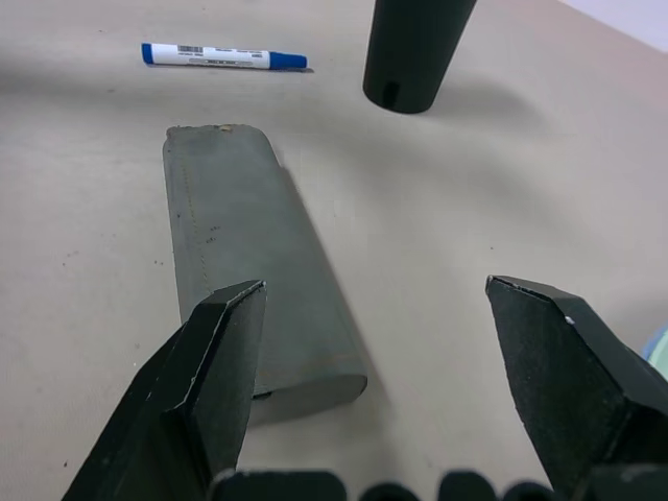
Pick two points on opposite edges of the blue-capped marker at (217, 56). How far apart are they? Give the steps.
Physical size: about 12.7 cm
Endpoints: (142, 53), (307, 61)
Apparent size = sqrt((307 - 142)^2 + (61 - 53)^2) = 165 px
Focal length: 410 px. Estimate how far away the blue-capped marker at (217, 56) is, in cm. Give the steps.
Depth = focal length * physical size / apparent size = 410 * 12.7 / 165 = 31.6 cm
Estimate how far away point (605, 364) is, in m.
0.06
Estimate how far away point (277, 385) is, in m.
0.13
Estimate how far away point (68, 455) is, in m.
0.13
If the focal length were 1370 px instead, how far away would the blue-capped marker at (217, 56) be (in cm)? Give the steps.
Depth = focal length * physical size / apparent size = 1370 * 12.7 / 165 = 105.4 cm
